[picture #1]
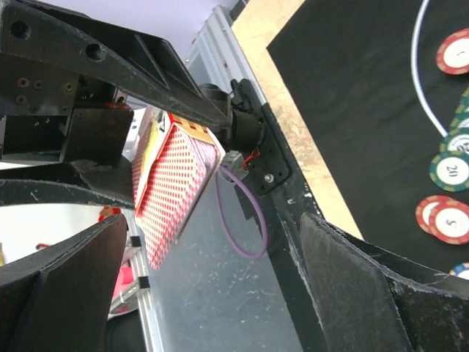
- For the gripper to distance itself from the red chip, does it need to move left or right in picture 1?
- left
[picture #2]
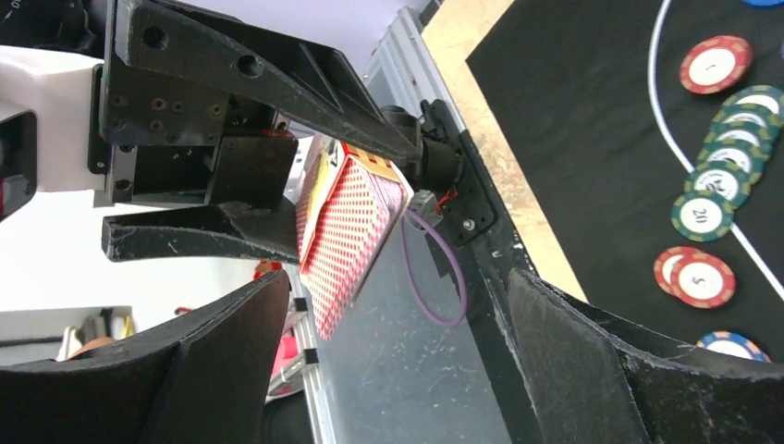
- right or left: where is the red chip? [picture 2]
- right
